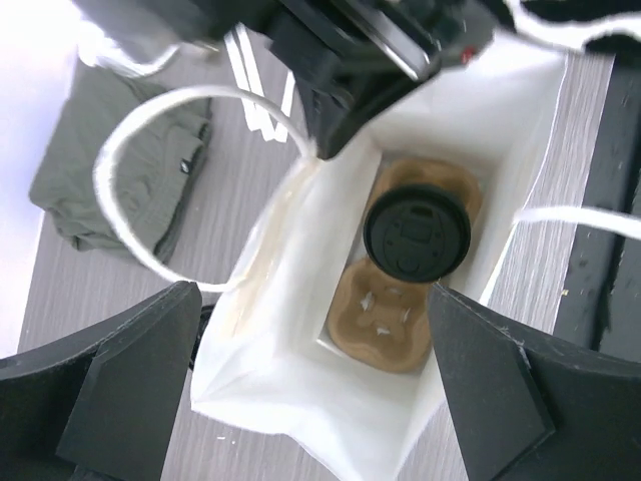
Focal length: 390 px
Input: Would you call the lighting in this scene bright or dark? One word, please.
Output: Bright
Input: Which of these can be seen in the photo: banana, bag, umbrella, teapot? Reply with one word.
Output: Bag
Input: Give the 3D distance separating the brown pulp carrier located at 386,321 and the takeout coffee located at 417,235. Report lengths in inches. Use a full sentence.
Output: The straight-line distance between the brown pulp carrier located at 386,321 and the takeout coffee located at 417,235 is 4.5 inches.
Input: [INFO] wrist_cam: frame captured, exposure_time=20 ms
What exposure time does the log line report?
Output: The log line reports an exposure time of 20 ms.
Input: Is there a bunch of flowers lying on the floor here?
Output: No, there are no flowers in view.
